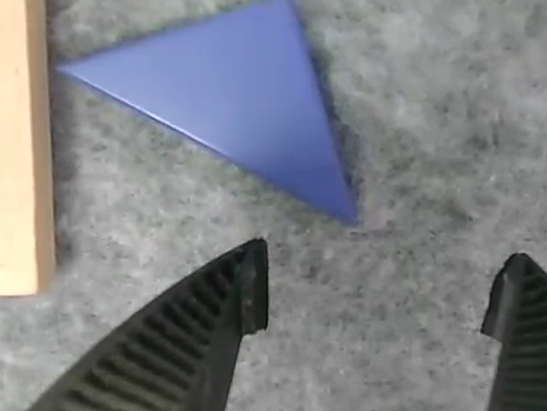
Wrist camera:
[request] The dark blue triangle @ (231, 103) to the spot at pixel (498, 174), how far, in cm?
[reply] About 6.2 centimetres.
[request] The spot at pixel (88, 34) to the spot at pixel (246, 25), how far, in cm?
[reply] About 3.4 centimetres.
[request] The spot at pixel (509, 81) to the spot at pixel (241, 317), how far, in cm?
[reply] About 7.5 centimetres.
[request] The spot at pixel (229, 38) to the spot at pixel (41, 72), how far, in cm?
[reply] About 3.9 centimetres.
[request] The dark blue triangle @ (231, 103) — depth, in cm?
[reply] About 11.7 centimetres.
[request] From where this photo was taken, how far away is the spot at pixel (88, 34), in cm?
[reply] About 12.1 centimetres.
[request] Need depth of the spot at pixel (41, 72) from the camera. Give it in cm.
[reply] About 11.8 centimetres.
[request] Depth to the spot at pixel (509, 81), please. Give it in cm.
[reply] About 12.4 centimetres.
